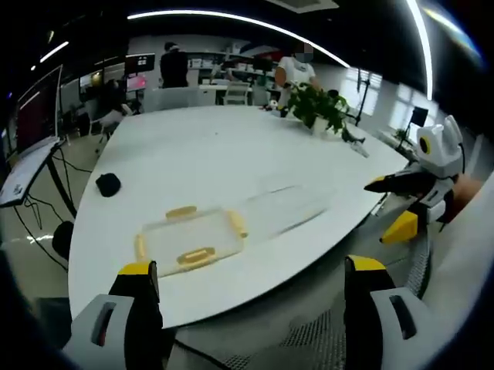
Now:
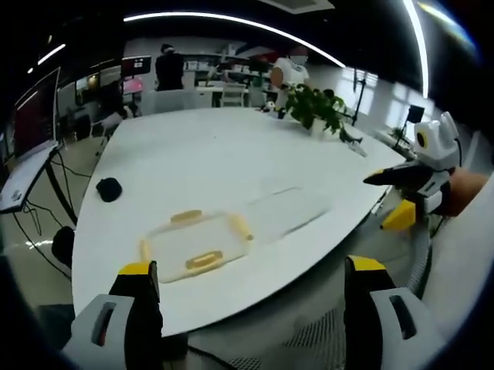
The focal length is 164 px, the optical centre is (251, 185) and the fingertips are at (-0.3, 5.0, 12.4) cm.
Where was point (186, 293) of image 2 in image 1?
[178, 288]
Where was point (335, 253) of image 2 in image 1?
[333, 253]
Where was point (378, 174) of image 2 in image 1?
[379, 181]
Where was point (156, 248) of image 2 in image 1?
[150, 243]
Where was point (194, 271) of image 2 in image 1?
[187, 267]
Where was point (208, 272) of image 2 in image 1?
[200, 268]
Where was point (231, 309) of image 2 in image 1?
[223, 306]
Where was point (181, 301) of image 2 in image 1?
[174, 297]
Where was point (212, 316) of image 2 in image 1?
[202, 312]
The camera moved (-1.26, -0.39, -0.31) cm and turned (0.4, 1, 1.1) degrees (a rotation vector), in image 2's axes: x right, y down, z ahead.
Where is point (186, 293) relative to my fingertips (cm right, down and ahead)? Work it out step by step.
In image 1: (178, 288)
Lens distortion: too large to triangulate
Estimated depth ≈ 19.1 cm
Right of the camera ≈ -9.6 cm
Down from the camera ≈ 16.1 cm
Offset = (right, down, depth) - fingertips = (-9.6, 16.1, 19.1) - (-0.3, 5.0, 12.4) = (-9.3, 11.1, 6.7) cm
If I closed now, would that point be between the fingertips? no
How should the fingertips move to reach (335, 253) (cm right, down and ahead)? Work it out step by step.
In image 1: (333, 253)
Lens distortion: too large to triangulate
Estimated depth ≈ 29.2 cm
Right of the camera ≈ 17.9 cm
Down from the camera ≈ 14.5 cm
Offset = (right, down, depth) - fingertips = (17.9, 14.5, 29.2) - (-0.3, 5.0, 12.4) = (18.2, 9.5, 16.8) cm
If I closed now, would that point be between the fingertips? no
